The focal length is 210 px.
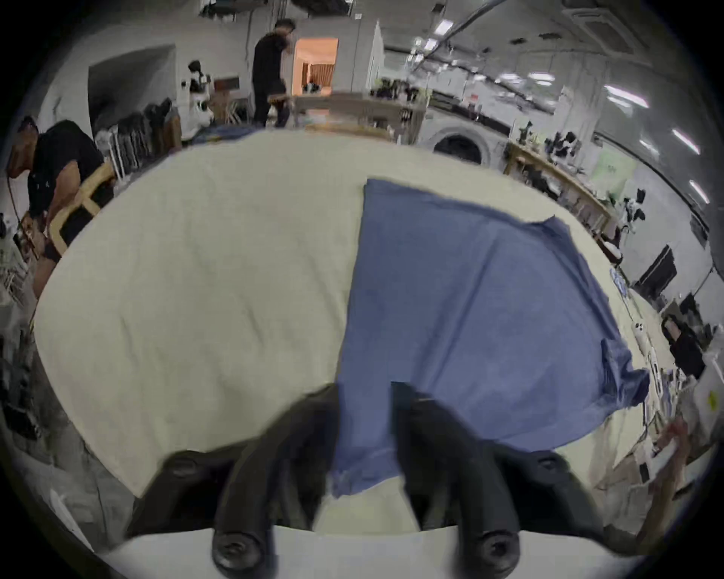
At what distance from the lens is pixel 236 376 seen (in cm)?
15.7

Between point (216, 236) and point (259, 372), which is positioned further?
point (216, 236)

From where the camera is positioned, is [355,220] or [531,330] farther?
[355,220]

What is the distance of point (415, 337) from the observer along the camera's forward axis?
0.672 ft

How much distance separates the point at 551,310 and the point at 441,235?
8.79 inches

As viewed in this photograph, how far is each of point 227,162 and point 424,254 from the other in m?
0.555

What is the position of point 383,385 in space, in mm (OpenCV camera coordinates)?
(18, 83, 174)

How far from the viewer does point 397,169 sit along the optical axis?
512mm

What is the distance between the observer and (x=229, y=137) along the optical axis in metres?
0.571

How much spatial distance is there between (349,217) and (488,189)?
56.3 centimetres

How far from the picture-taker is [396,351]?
0.194 meters

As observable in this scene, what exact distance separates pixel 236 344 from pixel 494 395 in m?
0.261

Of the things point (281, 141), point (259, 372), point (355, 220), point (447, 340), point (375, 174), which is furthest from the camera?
point (281, 141)

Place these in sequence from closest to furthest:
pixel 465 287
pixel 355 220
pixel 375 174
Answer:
pixel 465 287 → pixel 355 220 → pixel 375 174

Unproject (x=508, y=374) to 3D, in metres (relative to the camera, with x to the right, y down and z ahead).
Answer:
(0.163, 0.094, 0.191)

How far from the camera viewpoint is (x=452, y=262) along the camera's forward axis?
0.278 metres

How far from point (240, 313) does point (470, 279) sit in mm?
278

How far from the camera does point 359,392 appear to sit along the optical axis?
0.552 feet

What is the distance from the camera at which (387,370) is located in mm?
182

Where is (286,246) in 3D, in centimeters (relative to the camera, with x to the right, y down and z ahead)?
(-9.6, -5.6, 25.9)

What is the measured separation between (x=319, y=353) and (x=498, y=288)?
0.249m

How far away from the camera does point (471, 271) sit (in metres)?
0.272
